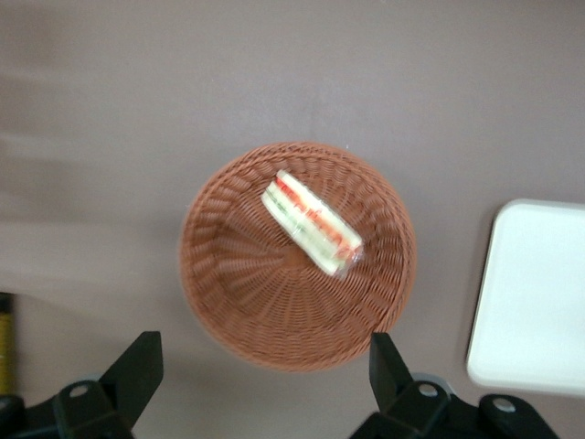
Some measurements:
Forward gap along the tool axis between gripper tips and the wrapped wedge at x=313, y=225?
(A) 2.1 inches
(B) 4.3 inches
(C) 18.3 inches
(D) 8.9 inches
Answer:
(D)
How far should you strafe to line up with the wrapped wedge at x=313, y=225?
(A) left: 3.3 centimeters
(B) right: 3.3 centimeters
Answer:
(B)
